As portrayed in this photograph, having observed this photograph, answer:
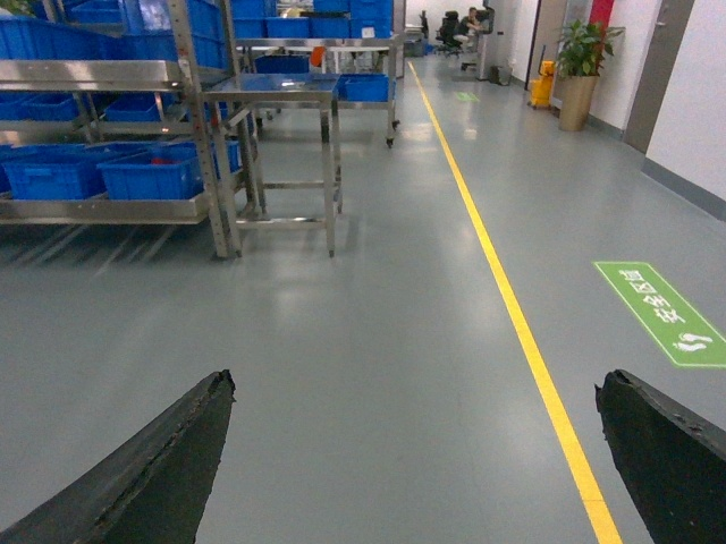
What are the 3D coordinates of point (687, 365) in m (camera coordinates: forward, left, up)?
(1.583, -1.109, -0.294)

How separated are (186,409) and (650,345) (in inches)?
75.98

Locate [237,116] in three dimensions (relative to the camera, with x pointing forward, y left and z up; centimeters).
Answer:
(219.1, 64.0, 79.9)

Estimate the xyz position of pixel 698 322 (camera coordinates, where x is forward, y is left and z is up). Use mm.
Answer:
(1806, -1307, -164)

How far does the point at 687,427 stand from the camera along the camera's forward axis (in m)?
0.08

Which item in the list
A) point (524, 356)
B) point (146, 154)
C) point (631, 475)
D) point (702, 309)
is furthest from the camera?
point (146, 154)

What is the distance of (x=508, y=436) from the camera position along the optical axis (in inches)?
51.82

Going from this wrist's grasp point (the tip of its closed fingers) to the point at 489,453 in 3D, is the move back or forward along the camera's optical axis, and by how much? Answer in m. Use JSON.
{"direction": "forward", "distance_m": 1.164}

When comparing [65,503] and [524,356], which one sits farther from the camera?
[524,356]

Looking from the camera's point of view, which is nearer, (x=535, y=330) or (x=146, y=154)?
(x=535, y=330)

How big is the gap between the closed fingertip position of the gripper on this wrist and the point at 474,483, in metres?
1.22

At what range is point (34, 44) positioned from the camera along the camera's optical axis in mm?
1714

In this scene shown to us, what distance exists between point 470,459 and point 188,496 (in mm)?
1288

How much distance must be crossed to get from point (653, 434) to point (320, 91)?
6.532ft

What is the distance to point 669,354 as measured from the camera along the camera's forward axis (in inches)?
64.46

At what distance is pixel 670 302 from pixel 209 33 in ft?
8.05

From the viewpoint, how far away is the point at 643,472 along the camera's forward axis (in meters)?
0.09

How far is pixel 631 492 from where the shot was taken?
91 mm

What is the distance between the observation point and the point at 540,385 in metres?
1.49

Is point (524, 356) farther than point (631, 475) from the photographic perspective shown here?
Yes

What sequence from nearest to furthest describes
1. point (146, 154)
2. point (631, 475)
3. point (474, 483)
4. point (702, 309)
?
point (631, 475), point (474, 483), point (702, 309), point (146, 154)

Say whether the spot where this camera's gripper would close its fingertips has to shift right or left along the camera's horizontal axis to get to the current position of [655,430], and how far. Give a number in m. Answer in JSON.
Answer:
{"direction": "right", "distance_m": 0.044}

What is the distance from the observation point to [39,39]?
1740 mm

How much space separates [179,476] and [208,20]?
2585mm

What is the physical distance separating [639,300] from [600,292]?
15.3 cm

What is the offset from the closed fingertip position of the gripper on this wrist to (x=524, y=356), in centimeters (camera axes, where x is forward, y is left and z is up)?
(151.5, -53.8, -24.4)

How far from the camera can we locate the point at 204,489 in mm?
87
